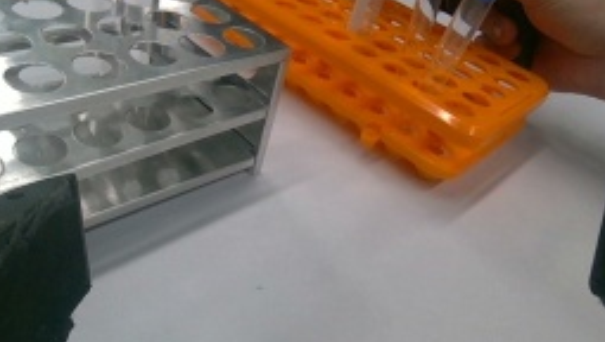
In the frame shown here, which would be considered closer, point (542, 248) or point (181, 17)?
point (181, 17)

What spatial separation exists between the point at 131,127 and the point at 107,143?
0.52 inches

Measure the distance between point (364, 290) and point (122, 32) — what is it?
0.151m

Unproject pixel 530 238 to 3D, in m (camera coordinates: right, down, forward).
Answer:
(0.128, 0.038, 0.294)

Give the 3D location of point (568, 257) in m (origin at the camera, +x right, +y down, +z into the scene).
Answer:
(0.147, 0.048, 0.288)

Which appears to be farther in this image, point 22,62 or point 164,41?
point 164,41

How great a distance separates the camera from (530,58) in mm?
374

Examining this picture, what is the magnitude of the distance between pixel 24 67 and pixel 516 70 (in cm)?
30.4

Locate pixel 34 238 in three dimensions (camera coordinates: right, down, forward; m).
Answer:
(-0.038, 0.010, 0.072)

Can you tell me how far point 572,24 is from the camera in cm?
33.2

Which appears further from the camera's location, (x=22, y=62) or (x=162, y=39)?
(x=162, y=39)

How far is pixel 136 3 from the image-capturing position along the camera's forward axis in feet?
0.753

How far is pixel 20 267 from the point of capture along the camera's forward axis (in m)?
0.068

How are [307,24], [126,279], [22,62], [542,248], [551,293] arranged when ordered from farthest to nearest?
[307,24] → [542,248] → [551,293] → [126,279] → [22,62]

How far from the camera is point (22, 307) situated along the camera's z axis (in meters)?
0.069

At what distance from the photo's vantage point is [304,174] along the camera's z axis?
287 mm

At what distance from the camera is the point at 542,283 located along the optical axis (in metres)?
0.266

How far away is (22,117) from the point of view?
156mm

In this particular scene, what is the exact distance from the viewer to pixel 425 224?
28.1 cm

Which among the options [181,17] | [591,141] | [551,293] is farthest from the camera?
[591,141]

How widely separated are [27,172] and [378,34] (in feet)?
0.784

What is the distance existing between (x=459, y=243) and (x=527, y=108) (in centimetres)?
10.7
